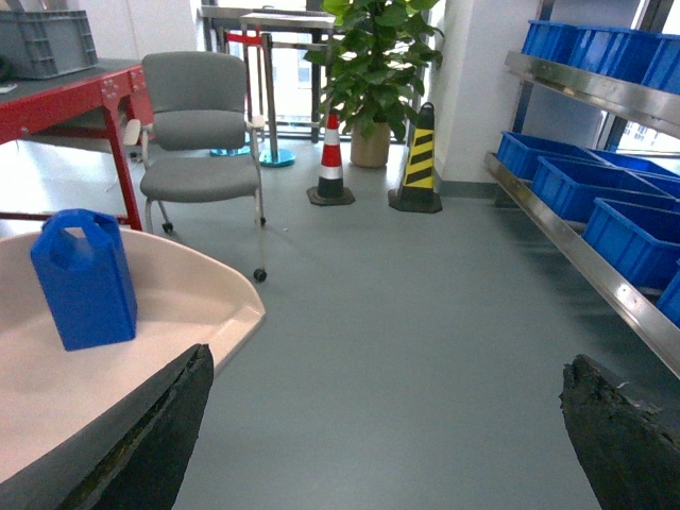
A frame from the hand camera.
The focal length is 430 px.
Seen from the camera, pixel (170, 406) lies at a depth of 7.9 centimetres.
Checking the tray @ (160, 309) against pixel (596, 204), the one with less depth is the tray @ (160, 309).
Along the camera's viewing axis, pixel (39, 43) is 156.2 centimetres out.
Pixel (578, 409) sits 9.2 centimetres from the camera.
